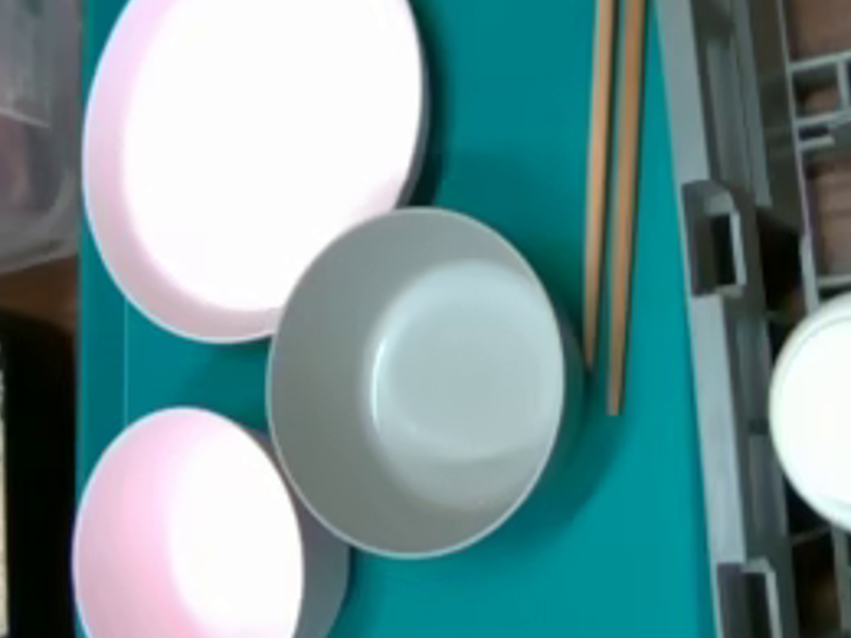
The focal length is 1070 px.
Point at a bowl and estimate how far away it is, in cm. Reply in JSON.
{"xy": [423, 371], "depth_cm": 41.1}
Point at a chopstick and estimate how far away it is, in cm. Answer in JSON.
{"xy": [597, 230], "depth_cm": 38.1}
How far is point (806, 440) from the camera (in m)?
0.247
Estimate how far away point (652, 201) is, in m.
0.377
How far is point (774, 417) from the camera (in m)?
0.252
